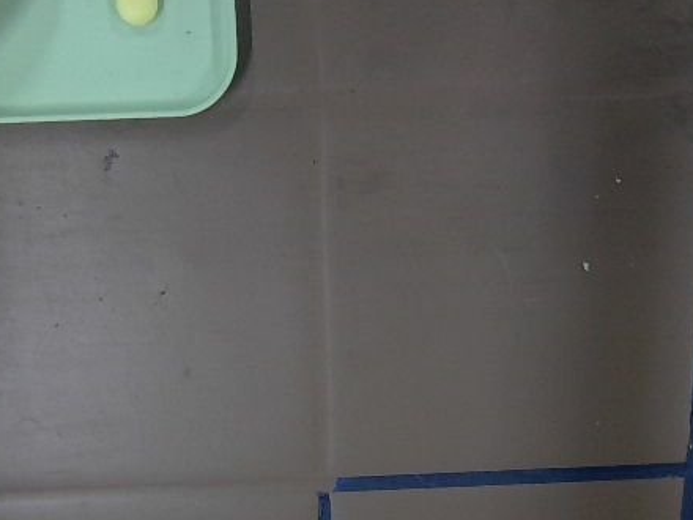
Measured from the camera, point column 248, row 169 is 16.5in away.
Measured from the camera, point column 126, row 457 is 17.4in away.
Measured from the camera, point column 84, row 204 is 16.3in away.
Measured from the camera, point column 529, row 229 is 17.2in away.
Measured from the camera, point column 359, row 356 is 17.4in away.
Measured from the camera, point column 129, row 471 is 17.4in away.
